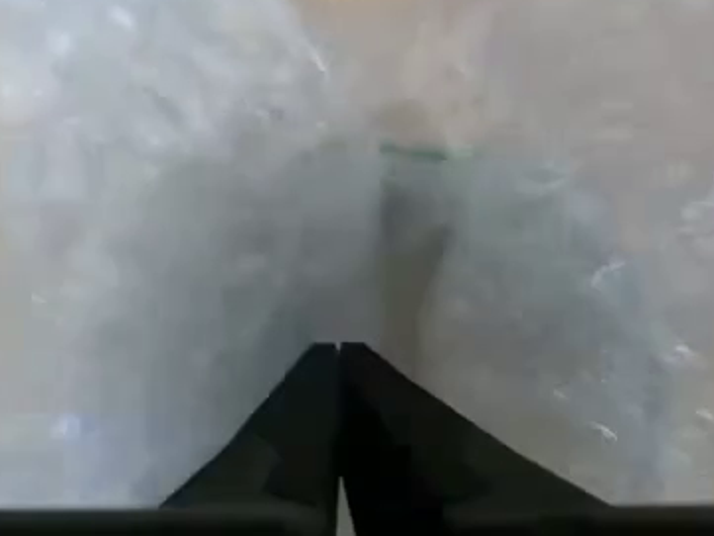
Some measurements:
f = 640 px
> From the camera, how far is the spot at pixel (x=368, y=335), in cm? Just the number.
19.9
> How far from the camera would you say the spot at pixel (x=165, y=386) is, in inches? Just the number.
7.8
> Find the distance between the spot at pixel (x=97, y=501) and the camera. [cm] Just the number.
20.1
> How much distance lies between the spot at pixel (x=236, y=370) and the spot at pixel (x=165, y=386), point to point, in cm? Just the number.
2.3
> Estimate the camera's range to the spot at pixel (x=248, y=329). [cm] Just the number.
19.7
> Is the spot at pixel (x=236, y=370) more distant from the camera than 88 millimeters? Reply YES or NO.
YES
